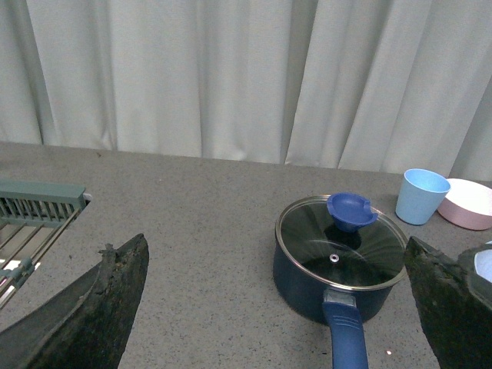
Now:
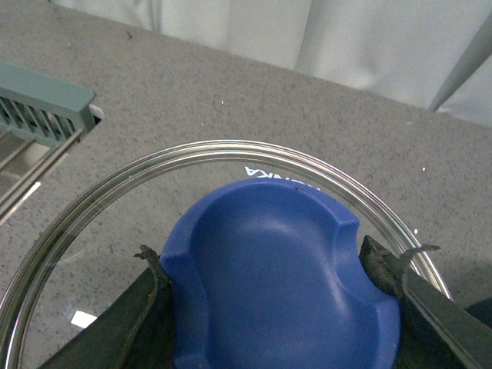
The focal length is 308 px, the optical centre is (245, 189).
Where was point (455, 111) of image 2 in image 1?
[292, 161]
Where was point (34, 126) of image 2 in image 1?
[45, 217]
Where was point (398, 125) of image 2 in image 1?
[261, 174]
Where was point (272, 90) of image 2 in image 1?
[188, 169]
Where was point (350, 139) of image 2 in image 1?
[234, 185]
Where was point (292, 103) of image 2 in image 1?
[200, 173]
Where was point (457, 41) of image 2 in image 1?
[275, 129]
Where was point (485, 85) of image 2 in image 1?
[298, 146]
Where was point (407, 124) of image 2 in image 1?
[266, 173]
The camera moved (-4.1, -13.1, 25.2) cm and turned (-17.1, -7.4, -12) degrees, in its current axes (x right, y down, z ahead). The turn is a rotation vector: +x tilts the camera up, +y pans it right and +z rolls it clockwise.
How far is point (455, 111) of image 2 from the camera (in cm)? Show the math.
In image 1: (292, 161)
Lens distortion: small
Without the rotation = (292, 161) rotated by (17.1, 7.4, 12) degrees = (354, 77)
Shift in x = 354 - 455 = -101 px
Pixels from centre = 354 - 245 = 109 px
Depth = (focal length * move right - pixels from centre * move ahead) / shift = (308 * (-4.1) - 109 * 25.2) / (-101) = (-1262.8 - 2746.8) / (-101) = -4009.6 / (-101) = 39.7 cm
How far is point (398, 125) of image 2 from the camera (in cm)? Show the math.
In image 1: (261, 174)
Lens distortion: small
Without the rotation = (261, 174) rotated by (17.1, 7.4, 12) degrees = (317, 86)
Shift in x = 317 - 398 = -81 px
Pixels from centre = 317 - 245 = 72 px
Depth = (focal length * move right - pixels from centre * move ahead) / shift = (308 * (-4.1) - 72 * 25.2) / (-81) = (-1262.8 - 1814.4) / (-81) = -3077.2 / (-81) = 38.0 cm
